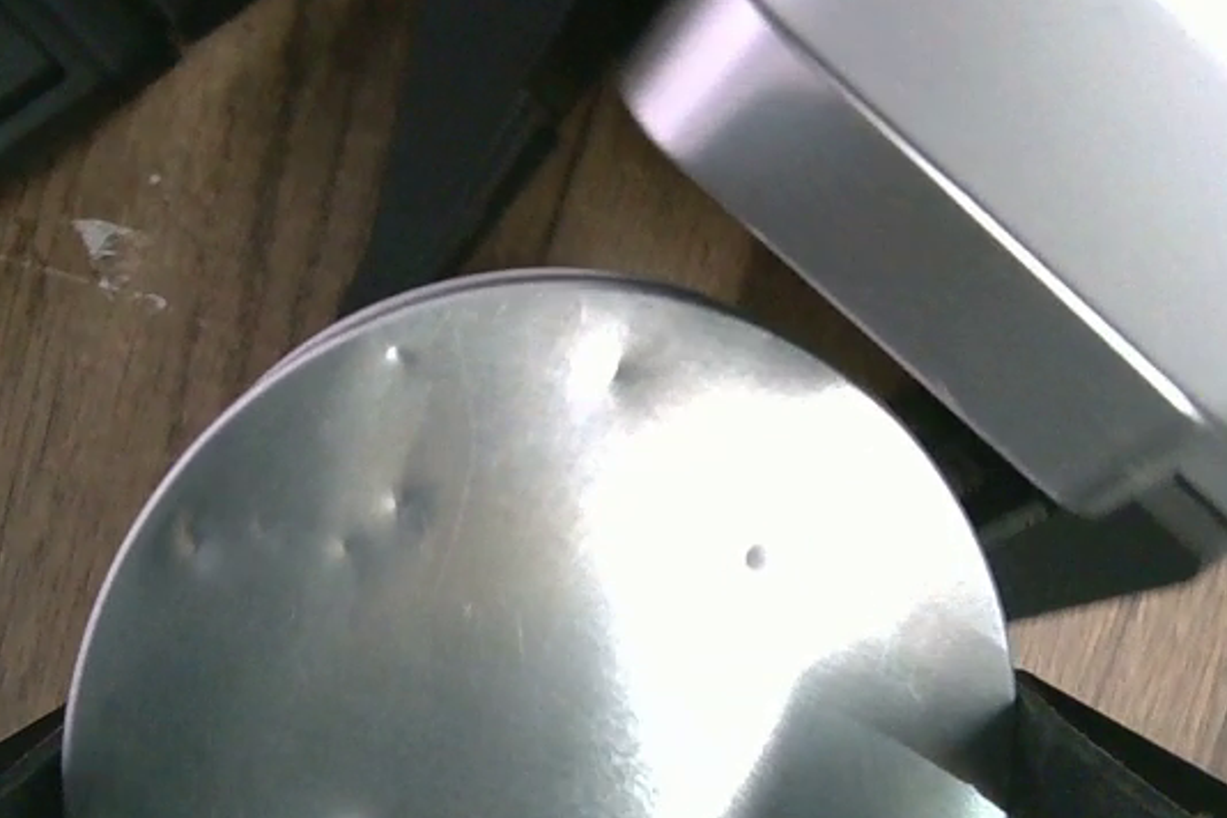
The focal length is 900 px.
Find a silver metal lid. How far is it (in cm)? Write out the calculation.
Pixel: (554, 616)
Opposite edges: (97, 611), (998, 611)
Size in pixels = 998 − 97 = 901 px
Actual size ≈ 7.8 cm
Depth = focal length × actual size ÷ size in pixels = 900 × 7.8 ÷ 901 = 7.8 cm
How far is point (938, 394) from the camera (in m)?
0.05
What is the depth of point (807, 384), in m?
0.08
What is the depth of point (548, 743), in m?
0.08
